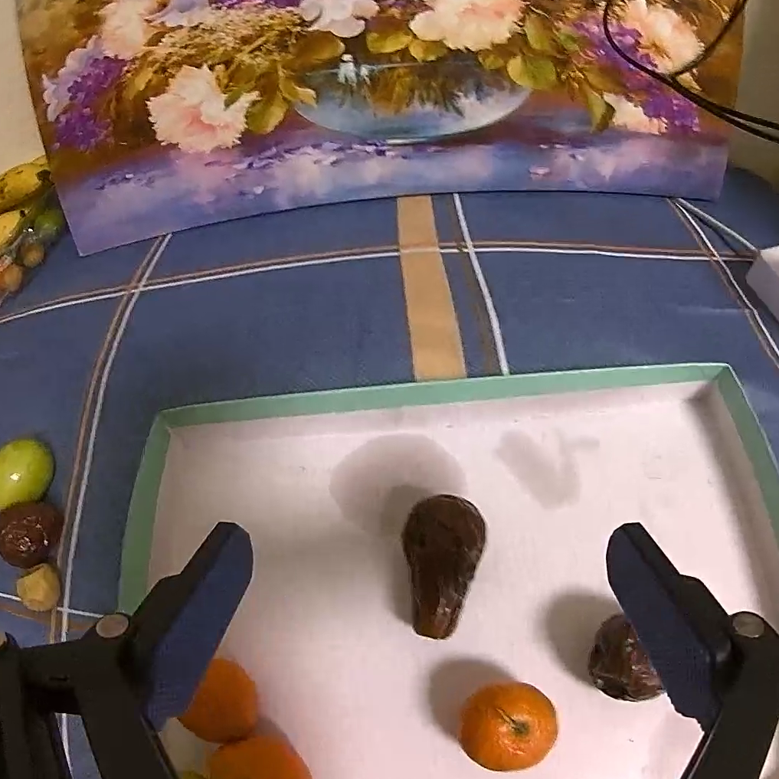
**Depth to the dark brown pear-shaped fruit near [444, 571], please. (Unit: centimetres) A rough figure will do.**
I'd say 16 centimetres.

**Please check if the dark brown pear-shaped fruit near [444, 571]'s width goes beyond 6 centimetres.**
No

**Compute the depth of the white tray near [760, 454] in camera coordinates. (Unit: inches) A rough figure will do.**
It's roughly 7 inches from the lens.

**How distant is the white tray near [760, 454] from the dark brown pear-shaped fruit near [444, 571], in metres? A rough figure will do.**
Approximately 0.16 metres.

